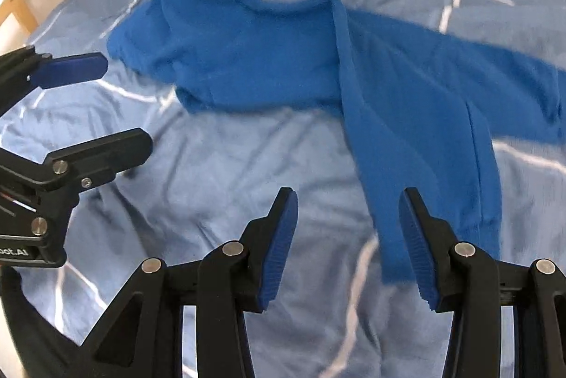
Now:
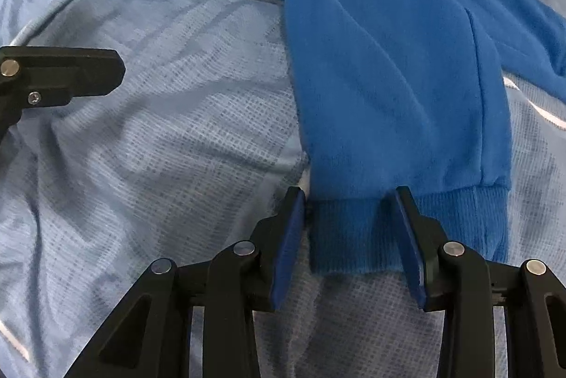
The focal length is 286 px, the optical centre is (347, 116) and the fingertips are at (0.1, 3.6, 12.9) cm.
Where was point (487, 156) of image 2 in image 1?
[484, 203]
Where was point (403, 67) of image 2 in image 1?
[426, 157]
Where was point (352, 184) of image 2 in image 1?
[399, 234]
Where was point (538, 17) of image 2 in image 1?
[529, 76]
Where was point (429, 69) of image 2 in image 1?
[443, 155]
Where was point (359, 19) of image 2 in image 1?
[394, 131]
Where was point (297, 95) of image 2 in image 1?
[364, 185]
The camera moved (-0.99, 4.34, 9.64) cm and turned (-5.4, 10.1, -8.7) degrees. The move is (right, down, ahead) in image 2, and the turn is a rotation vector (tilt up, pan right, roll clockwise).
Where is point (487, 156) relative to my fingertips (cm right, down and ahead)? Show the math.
In image 1: (484, 203)
Lens distortion: too large to triangulate
Estimated depth ≈ 12.3 cm
Right of the camera ≈ 6.6 cm
Down from the camera ≈ 1.9 cm
Offset = (right, down, depth) − fingertips = (6.6, 1.9, 12.3) − (0.1, 3.6, 12.9) = (6.5, -1.7, -0.6) cm
Between the fingers? no
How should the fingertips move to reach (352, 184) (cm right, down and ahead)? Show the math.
In image 1: (399, 234)
Lens distortion: too large to triangulate
Estimated depth ≈ 11.3 cm
Right of the camera = (x − centre x) × depth ÷ focal length = (352 − 347) × 11.3 ÷ 286 = 0.2 cm
Down from the camera = (y − centre y) × depth ÷ focal length = (184 − 116) × 11.3 ÷ 286 = 2.7 cm
Offset = (right, down, depth) − fingertips = (0.2, 2.7, 11.3) − (0.1, 3.6, 12.9) = (0.1, -0.9, -1.6) cm
Between the fingers? maybe
